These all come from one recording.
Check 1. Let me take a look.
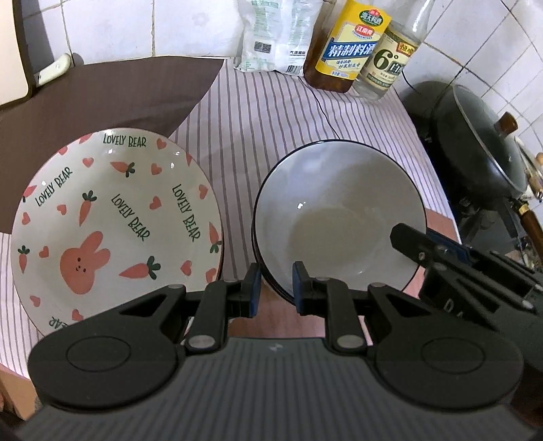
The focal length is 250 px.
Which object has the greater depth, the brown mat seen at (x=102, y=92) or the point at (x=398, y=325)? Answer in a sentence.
The brown mat seen at (x=102, y=92) sits farther back.
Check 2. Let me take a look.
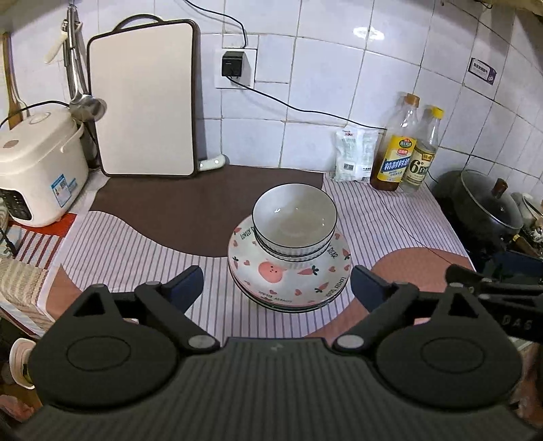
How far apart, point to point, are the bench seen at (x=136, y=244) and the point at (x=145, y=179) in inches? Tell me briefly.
Close to 8.0 inches.
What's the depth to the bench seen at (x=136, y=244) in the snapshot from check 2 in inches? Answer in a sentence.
That's 16.3 inches.
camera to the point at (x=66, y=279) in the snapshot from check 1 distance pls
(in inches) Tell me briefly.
About 6.1 inches.
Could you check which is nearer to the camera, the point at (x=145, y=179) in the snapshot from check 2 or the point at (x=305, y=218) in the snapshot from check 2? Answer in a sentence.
The point at (x=305, y=218) in the snapshot from check 2 is nearer the lens.
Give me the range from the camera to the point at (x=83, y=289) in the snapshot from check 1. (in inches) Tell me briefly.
Somewhere near 6.2 inches.
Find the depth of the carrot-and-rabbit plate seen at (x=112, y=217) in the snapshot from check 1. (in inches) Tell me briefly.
Somewhere near 7.4 inches.
